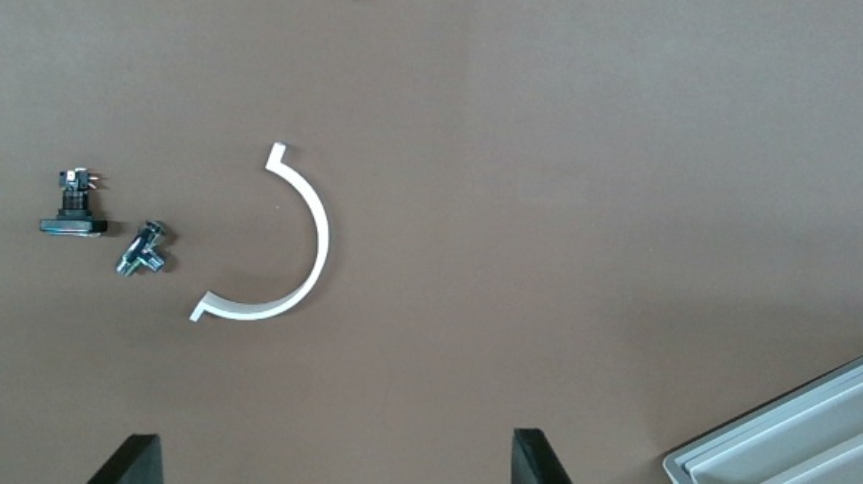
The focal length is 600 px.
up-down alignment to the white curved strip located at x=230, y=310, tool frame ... down 6.3 cm
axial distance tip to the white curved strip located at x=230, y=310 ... 41.9 cm
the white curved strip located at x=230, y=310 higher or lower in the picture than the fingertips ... higher
